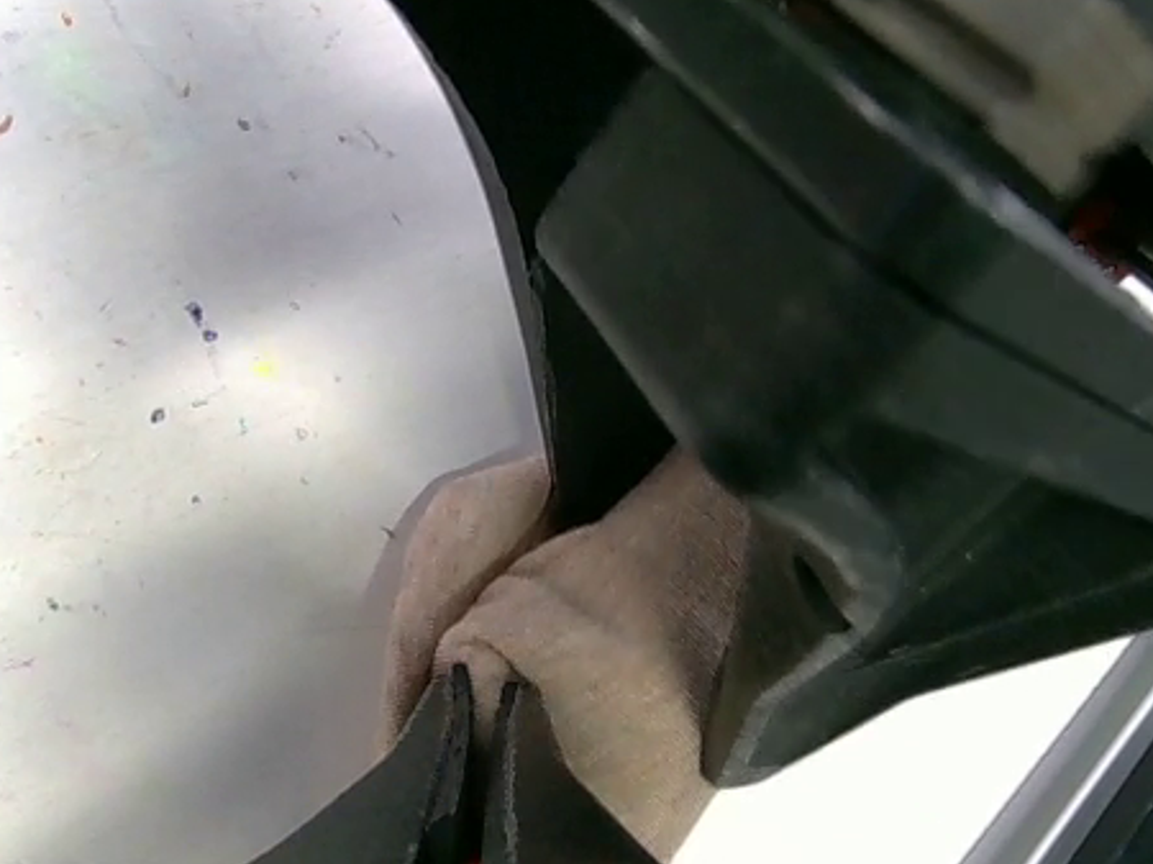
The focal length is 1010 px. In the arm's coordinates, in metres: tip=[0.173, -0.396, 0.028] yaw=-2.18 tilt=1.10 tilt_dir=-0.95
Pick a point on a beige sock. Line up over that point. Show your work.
Beige sock: pixel (613, 642)
Going straight down, the gripper lands at: (428, 701)
Error right in the picture ~ 0.014 m
Error up in the picture ~ 0.008 m
Picture right, in the arm's axes = (cos(yaw), sin(yaw)) = (cos(-2.18), sin(-2.18)) = (-0.572, -0.820)
Picture up, in the arm's axes = (-sin(yaw), cos(yaw)) = (0.820, -0.572)
Move = error right * picture right + error up * picture up = 0.014 * (-0.572, -0.820) + 0.008 * (0.820, -0.572) = (-0.001, -0.016) m
Goal = tip + move = (0.173, -0.396) + (-0.001, -0.016) = (0.172, -0.412) m
Length of the move = sqrt((-0.001)**2 + (-0.016)**2) = 0.016 m
Lined up before moving (within 0.02 m)? 0.016 < 0.02, so yes
